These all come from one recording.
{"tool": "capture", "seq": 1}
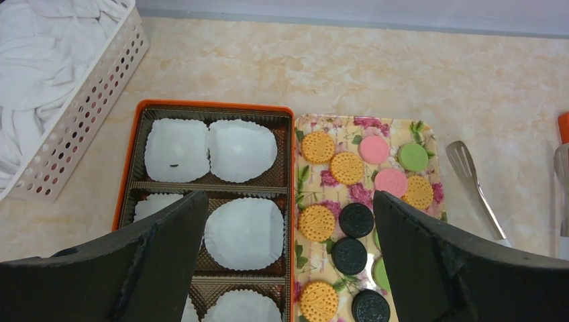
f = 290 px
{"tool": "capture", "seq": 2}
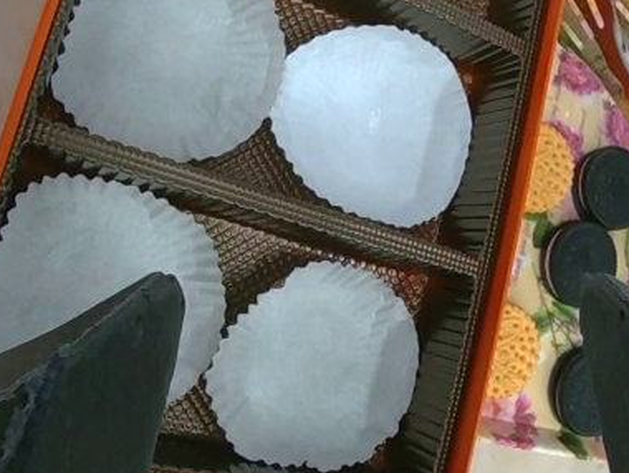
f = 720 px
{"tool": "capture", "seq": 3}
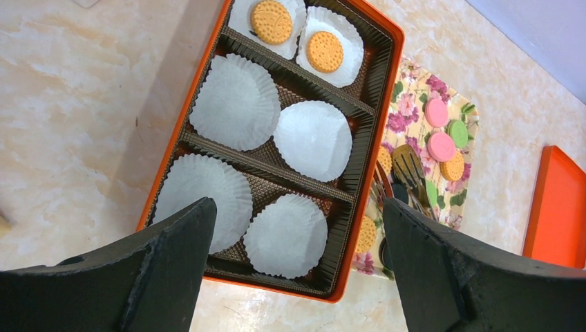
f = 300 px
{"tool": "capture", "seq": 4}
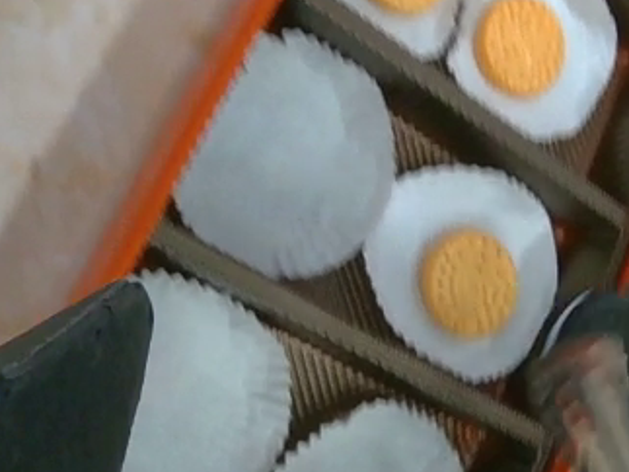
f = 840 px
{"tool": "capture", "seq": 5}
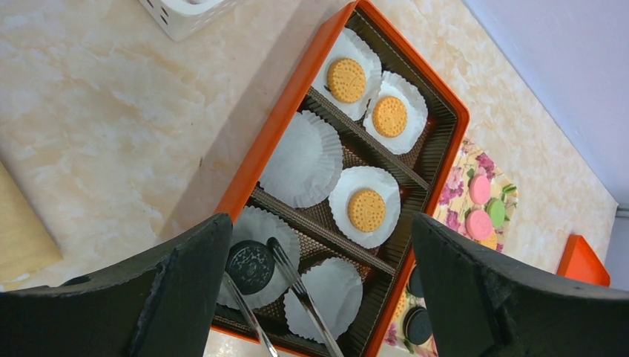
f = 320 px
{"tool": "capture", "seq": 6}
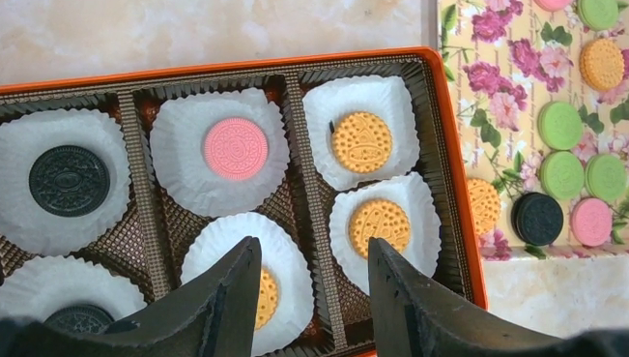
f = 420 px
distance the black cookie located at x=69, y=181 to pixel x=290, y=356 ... 18.3 cm
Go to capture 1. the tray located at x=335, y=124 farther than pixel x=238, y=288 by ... 8.8 cm
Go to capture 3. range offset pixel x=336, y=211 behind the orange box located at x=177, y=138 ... 10.2 cm
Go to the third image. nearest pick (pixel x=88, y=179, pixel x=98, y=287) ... pixel x=98, y=287
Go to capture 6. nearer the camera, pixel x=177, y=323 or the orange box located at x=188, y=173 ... pixel x=177, y=323
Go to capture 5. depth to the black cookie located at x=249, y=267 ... 27.6 cm
